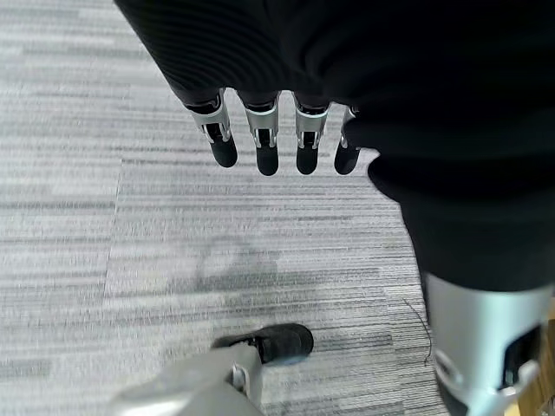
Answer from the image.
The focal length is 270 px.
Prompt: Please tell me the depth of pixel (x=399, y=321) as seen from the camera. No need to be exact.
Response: ~55cm

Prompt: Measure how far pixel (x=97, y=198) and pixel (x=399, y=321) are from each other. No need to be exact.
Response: ~65cm

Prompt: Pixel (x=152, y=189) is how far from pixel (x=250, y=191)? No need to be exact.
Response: ~20cm

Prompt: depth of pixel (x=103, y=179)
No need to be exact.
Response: ~55cm

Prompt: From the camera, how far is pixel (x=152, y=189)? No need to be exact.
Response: ~56cm

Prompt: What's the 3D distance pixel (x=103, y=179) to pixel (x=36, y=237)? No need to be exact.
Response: ~16cm

